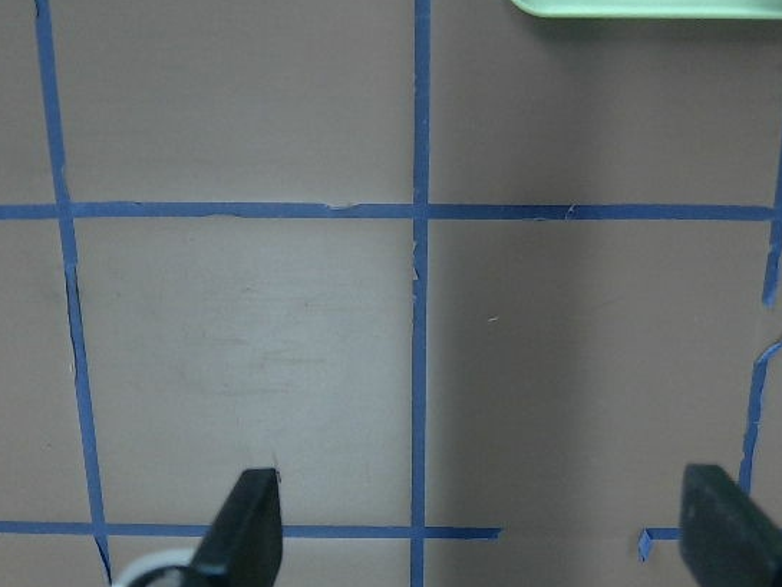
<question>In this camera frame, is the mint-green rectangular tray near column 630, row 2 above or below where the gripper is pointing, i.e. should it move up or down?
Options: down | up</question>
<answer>up</answer>
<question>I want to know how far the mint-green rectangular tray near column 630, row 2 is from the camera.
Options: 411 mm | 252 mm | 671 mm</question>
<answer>411 mm</answer>
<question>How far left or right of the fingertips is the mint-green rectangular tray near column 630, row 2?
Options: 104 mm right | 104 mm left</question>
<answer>104 mm right</answer>
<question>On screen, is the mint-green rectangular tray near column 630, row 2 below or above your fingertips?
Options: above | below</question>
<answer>above</answer>
